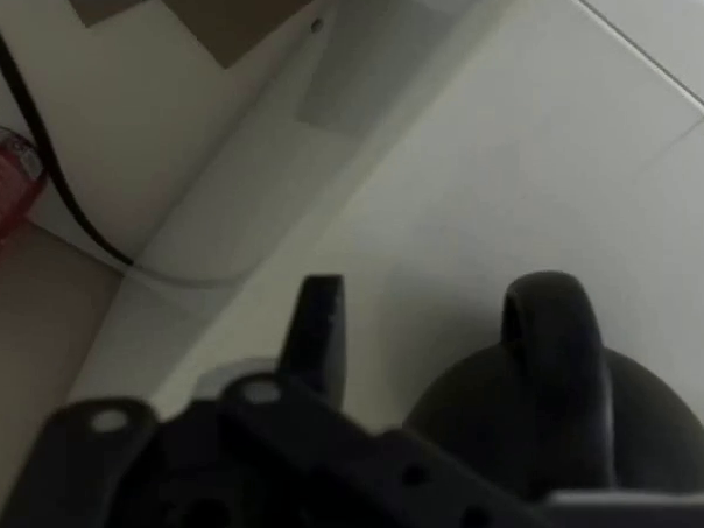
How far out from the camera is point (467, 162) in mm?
254

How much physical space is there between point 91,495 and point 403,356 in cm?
20.0

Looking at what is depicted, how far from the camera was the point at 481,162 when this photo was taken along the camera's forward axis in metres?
0.254

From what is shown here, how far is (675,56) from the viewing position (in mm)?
238

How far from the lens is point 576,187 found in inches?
10.18

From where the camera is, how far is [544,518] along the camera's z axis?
0.085 meters

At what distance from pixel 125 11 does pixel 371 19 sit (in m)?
0.224

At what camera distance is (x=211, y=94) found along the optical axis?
0.567 meters

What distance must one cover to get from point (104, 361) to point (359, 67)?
8.82 inches

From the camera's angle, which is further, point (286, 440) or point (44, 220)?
point (44, 220)

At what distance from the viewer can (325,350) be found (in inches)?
5.15

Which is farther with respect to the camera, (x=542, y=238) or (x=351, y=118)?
(x=351, y=118)

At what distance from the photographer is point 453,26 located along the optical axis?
24.6 centimetres

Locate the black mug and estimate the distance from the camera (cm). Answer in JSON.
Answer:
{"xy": [571, 420], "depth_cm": 20.7}

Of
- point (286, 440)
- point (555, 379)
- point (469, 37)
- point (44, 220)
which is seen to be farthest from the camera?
point (44, 220)

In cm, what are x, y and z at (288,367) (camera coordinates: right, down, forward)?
(-0.9, 1.5, 12.6)

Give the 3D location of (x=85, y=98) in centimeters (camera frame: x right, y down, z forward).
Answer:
(-17.6, -11.0, 57.4)

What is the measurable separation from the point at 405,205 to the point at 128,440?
16.5 cm
